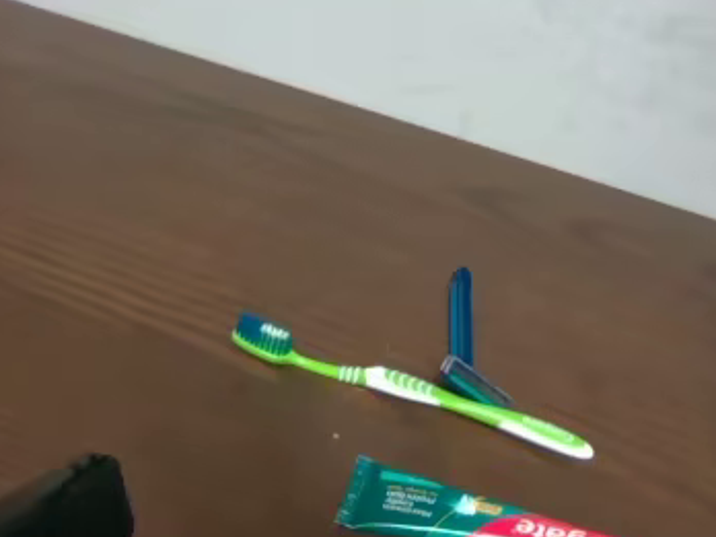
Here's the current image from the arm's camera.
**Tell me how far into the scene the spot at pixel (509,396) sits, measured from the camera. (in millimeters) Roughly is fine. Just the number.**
341

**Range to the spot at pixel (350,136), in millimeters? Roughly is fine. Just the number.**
567

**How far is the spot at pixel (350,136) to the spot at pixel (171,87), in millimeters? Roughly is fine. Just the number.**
156

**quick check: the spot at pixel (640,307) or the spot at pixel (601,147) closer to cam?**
spot at pixel (640,307)

